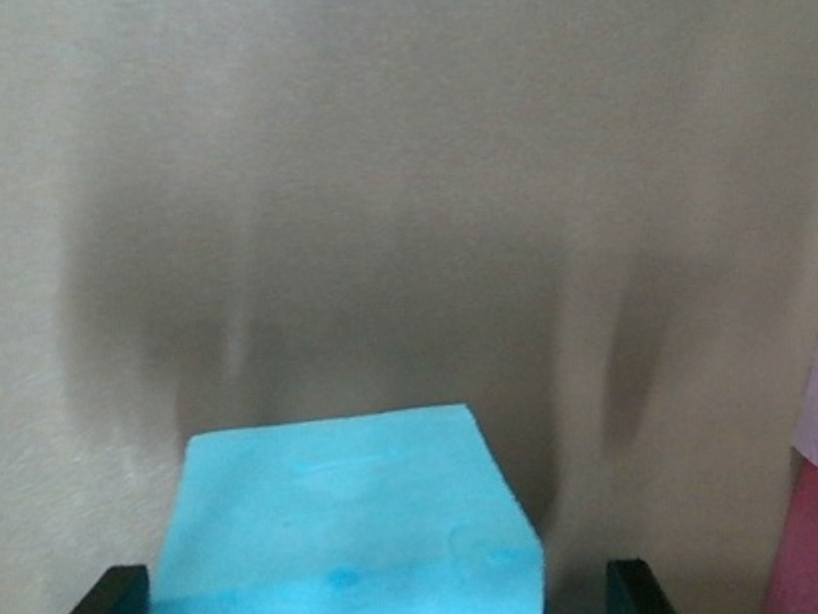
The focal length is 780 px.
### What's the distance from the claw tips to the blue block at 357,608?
0.048 m in a straight line.

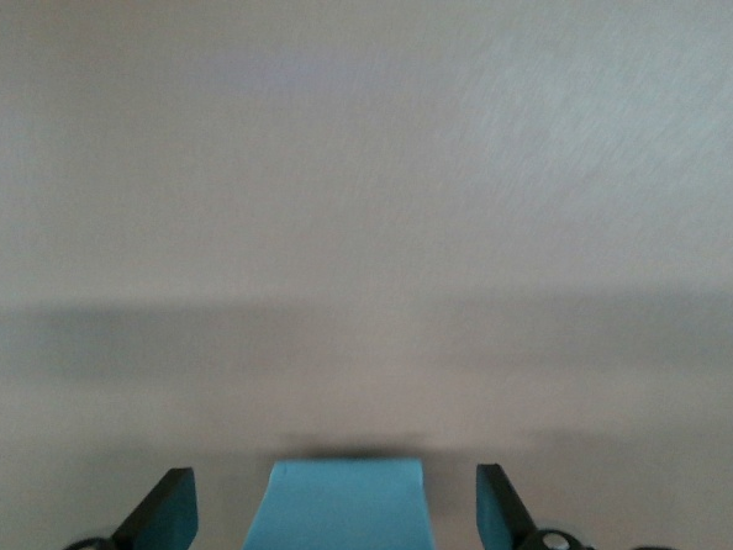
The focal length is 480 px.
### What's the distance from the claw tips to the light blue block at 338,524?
0.017 m in a straight line.

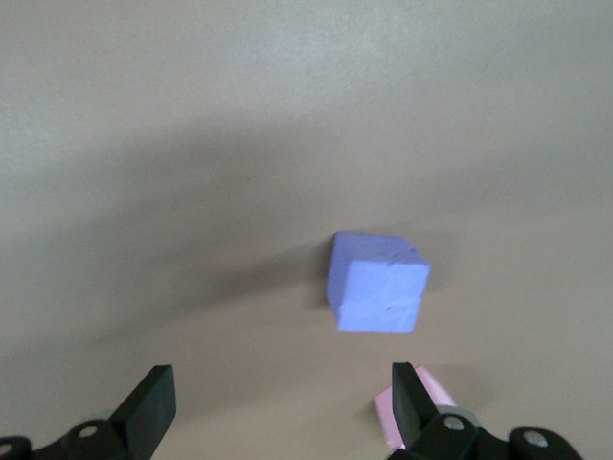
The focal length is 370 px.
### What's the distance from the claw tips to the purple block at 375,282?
0.124 m in a straight line.

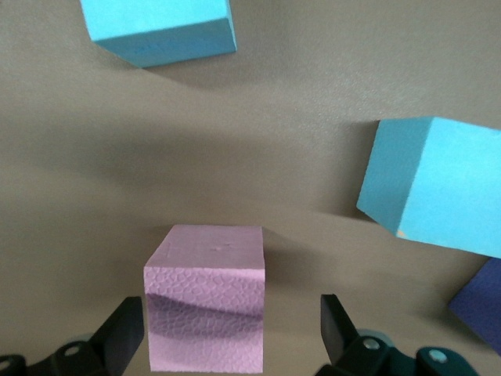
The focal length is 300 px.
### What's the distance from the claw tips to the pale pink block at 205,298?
0.028 m in a straight line.

